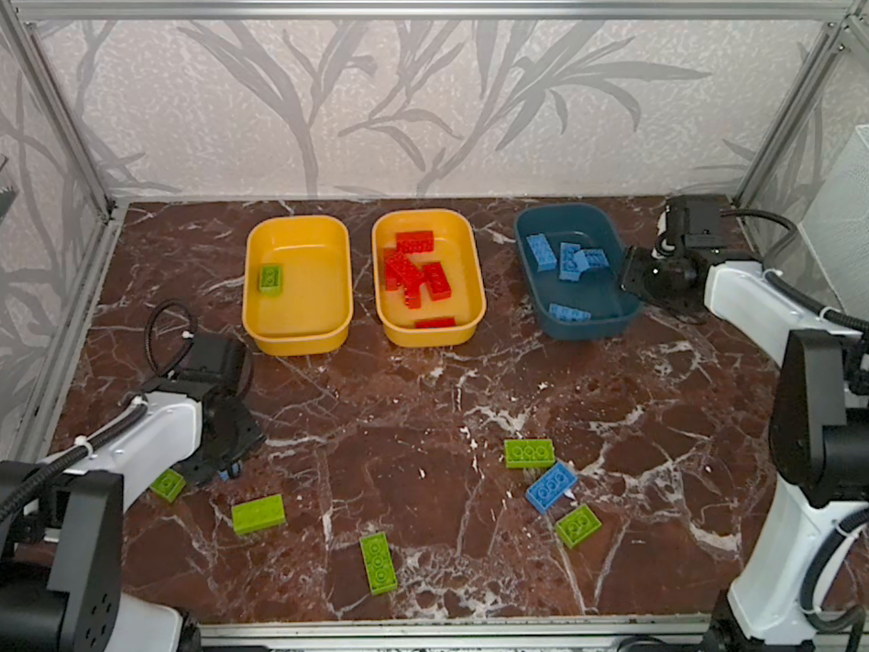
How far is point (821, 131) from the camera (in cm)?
106.8
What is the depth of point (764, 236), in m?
1.231
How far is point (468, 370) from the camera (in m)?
1.007
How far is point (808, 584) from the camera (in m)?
0.595
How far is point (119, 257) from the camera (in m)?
1.159
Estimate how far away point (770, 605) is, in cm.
61.8
